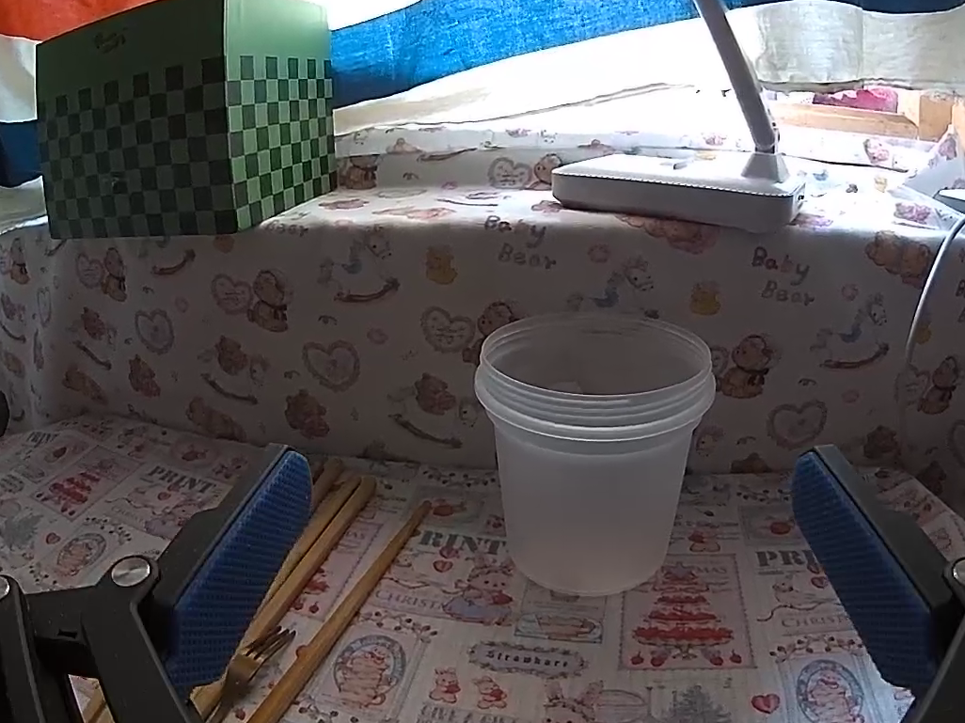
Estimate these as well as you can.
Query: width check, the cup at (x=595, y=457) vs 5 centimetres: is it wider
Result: yep
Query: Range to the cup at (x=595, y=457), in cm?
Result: Looks like 19.9 centimetres.
